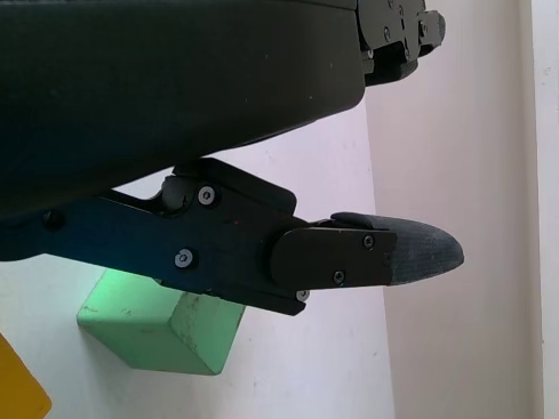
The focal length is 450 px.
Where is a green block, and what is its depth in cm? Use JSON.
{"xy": [161, 325], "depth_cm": 15.7}
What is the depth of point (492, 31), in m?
0.52
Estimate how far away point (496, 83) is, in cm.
52.6
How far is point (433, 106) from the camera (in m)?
0.55
